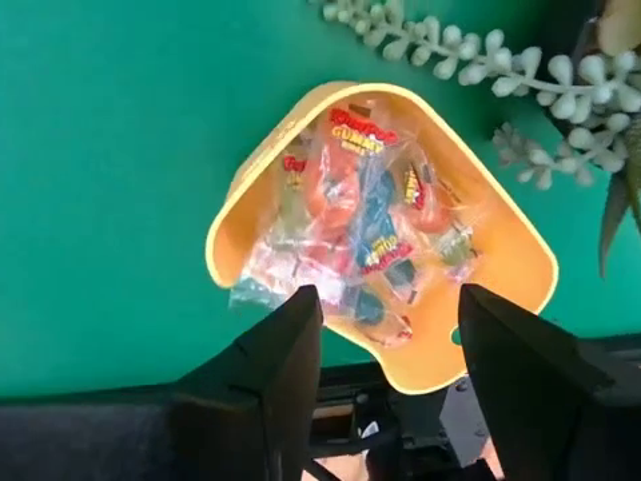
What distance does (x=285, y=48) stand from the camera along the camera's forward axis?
0.612 feet

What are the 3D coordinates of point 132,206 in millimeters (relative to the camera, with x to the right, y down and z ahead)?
(-89, -16, 211)

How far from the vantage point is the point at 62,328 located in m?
0.24

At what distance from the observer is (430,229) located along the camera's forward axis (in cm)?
21.2

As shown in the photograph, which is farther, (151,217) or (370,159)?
(151,217)

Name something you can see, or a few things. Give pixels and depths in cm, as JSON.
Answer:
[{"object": "candy", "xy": [370, 227], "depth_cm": 18.2}]

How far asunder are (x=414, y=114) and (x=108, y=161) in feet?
0.45

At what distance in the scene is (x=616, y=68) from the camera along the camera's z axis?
148 mm

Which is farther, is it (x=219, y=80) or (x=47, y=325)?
(x=47, y=325)

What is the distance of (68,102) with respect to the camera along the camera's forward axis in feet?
0.60

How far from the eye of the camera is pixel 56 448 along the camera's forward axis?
0.04 metres

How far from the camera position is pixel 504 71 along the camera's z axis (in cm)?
17.2

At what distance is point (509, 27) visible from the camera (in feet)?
0.64

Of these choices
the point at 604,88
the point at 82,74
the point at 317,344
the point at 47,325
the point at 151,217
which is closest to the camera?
the point at 317,344

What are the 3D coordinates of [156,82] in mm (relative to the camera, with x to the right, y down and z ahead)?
(-68, -67, 185)

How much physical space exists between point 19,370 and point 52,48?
0.17 m

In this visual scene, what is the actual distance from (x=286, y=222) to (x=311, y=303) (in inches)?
3.27

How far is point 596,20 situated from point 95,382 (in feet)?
0.99
